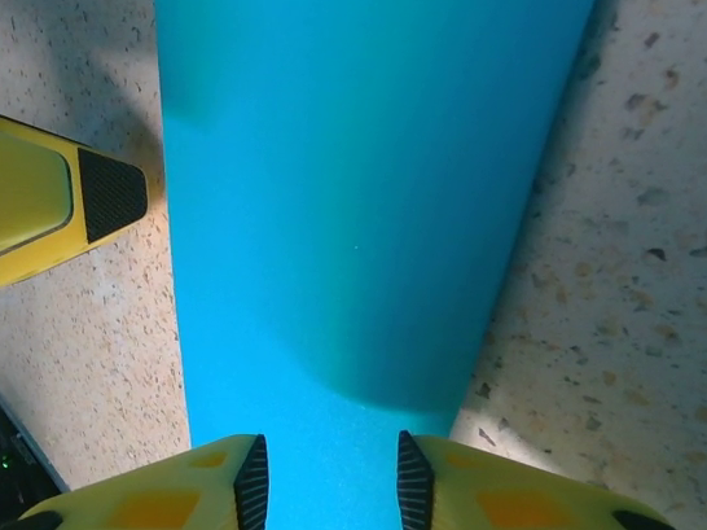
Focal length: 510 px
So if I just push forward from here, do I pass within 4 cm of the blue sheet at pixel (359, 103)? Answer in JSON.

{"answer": false}

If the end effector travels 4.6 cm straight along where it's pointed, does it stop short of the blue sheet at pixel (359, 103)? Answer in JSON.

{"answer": false}

